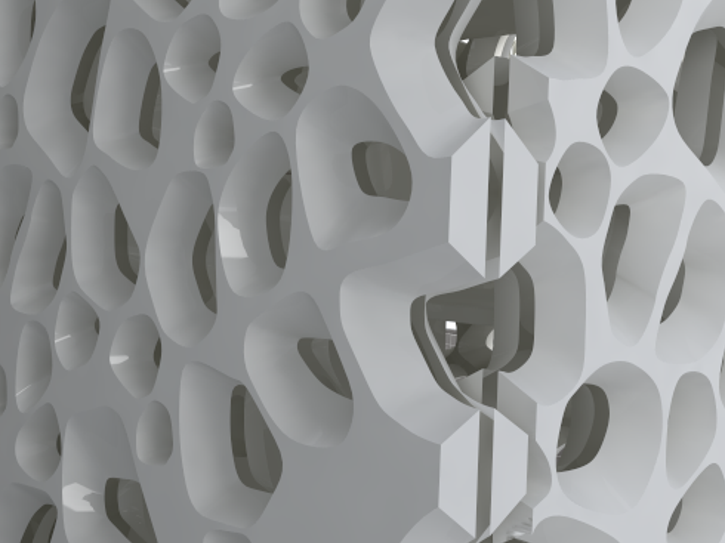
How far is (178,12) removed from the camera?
156cm

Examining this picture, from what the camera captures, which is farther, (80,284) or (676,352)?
(80,284)

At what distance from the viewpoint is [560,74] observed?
1289 millimetres

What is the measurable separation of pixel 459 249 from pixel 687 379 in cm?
42

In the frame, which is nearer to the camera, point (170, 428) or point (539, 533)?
point (539, 533)

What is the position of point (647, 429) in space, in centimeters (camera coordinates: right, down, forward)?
(30, 17, 142)

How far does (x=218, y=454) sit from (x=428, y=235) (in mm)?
437

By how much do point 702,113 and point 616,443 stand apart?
0.42m

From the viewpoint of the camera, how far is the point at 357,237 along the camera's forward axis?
4.18ft

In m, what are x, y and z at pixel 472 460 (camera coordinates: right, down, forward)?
(0.10, 0.17, 1.21)

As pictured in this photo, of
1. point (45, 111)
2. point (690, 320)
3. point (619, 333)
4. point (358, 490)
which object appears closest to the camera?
point (358, 490)

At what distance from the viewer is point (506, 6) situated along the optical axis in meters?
2.18

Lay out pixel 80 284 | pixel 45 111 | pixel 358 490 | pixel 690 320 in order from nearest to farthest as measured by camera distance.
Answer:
pixel 358 490
pixel 690 320
pixel 80 284
pixel 45 111

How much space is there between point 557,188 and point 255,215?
332 millimetres

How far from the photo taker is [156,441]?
1.56 meters

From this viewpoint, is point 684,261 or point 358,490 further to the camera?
point 684,261

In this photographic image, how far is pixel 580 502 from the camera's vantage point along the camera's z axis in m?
1.34

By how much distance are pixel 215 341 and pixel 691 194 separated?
0.54 meters

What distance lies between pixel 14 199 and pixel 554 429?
91cm

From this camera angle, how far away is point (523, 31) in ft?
4.57

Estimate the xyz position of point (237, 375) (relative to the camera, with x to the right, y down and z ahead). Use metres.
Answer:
(-0.13, 0.11, 1.40)

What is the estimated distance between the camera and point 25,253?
1.76 meters

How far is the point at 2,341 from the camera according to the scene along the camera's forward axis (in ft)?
5.88
